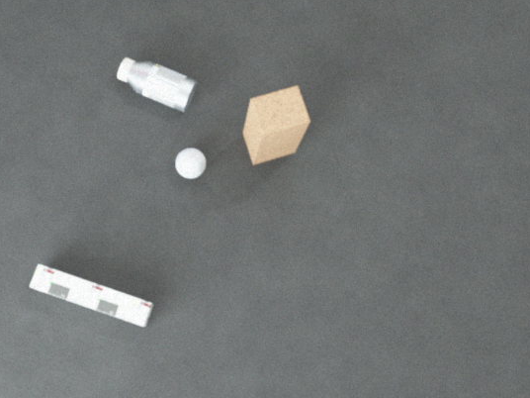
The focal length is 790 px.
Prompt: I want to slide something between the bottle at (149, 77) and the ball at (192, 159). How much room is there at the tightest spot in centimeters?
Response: 5

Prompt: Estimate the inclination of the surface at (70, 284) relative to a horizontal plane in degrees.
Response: 0

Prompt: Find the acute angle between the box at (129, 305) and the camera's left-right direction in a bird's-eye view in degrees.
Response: 18

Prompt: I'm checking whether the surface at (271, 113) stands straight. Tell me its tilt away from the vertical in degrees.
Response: 90

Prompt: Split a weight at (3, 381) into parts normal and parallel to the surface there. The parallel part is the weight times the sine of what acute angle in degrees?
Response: 0

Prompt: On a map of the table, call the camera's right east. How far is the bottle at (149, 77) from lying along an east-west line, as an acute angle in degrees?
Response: 22

